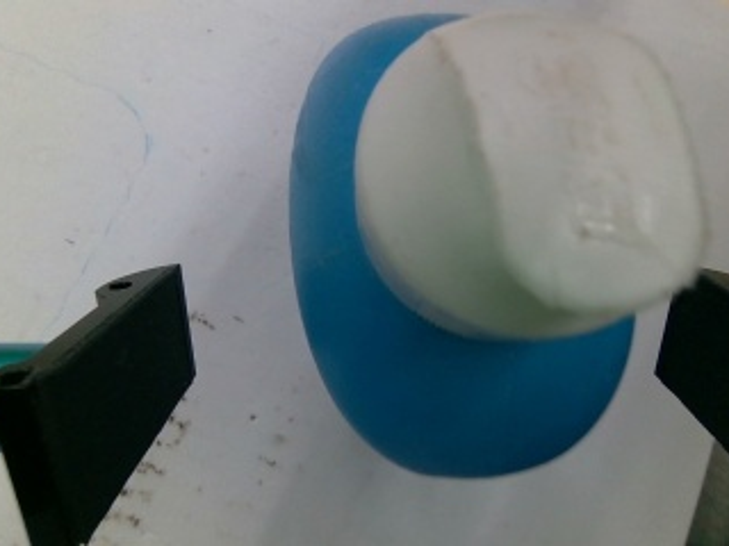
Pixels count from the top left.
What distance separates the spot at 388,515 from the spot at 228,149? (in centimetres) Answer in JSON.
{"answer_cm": 18.6}

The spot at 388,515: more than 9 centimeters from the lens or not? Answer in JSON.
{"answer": true}

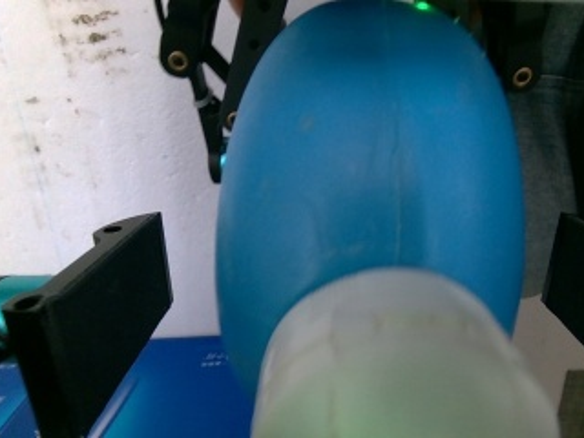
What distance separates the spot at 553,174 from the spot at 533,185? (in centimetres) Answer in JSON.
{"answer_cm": 1.8}

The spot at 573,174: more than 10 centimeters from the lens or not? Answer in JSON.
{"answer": true}

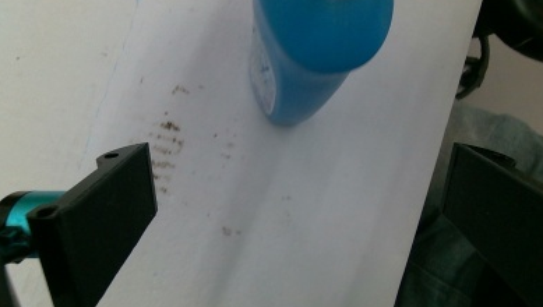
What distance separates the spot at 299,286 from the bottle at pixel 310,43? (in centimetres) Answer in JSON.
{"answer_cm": 22.3}

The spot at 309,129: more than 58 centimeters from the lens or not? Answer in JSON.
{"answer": false}

